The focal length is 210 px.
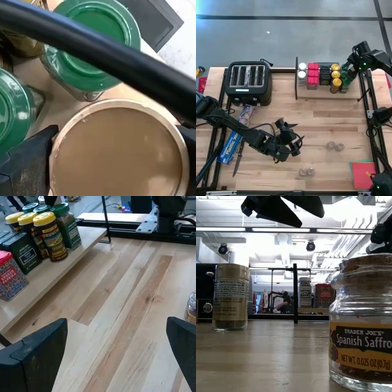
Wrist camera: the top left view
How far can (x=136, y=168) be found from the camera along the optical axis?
8.7 centimetres

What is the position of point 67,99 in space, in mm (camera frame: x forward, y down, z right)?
(198, 2, -29)

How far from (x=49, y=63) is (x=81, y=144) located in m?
0.038

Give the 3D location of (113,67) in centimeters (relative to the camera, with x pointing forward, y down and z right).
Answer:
(4.5, -0.7, 0.3)

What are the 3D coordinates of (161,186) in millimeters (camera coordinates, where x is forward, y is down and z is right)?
(87, 37, 27)

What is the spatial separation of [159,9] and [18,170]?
63.0cm

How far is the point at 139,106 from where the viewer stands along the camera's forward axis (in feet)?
0.285

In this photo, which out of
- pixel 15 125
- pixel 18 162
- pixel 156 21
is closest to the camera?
pixel 18 162

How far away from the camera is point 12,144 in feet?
0.282

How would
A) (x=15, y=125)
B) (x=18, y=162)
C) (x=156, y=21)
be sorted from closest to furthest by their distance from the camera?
(x=18, y=162)
(x=15, y=125)
(x=156, y=21)

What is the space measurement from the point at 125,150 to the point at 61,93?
0.122m

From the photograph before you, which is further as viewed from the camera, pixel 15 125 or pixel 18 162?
pixel 15 125

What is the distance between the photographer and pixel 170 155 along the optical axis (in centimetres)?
8.7

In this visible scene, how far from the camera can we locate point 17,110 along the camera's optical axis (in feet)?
0.284

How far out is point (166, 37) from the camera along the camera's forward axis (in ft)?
1.942

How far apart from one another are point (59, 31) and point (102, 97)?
15.9cm

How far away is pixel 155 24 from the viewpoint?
0.588 m

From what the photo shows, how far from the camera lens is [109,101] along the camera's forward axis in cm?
8.8

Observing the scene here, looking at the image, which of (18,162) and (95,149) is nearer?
(18,162)

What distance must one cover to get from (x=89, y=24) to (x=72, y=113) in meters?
0.120

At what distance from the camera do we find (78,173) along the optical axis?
86 mm
